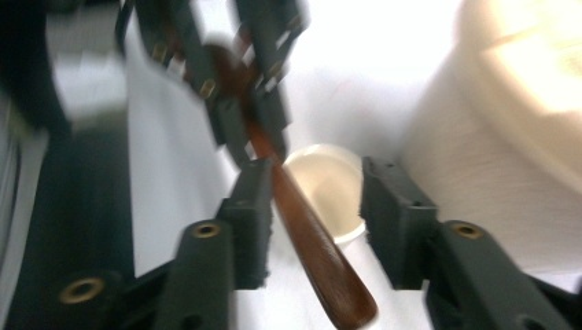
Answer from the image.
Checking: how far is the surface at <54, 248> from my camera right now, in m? ~0.264 meters
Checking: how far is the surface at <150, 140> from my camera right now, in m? ~0.263 meters
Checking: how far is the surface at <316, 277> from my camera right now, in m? ~0.106 meters
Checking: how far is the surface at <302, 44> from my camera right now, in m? ~0.351 meters
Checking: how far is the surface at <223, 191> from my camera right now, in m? ~0.246 meters
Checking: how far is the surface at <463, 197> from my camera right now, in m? ~0.189 meters
